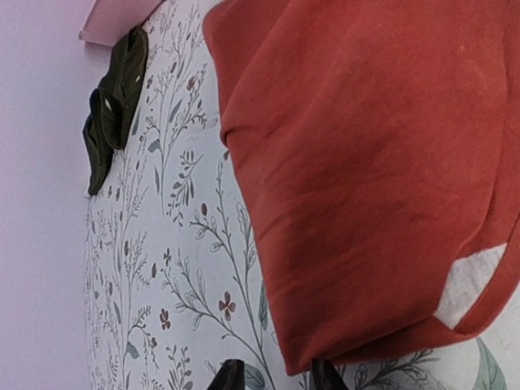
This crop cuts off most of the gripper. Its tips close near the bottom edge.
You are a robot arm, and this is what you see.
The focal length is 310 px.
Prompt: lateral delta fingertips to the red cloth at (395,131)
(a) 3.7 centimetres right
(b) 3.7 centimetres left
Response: (a)

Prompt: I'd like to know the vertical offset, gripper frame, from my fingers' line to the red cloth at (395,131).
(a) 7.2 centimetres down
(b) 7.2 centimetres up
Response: (b)

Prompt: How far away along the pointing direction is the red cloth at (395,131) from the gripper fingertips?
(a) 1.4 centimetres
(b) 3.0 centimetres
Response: (b)

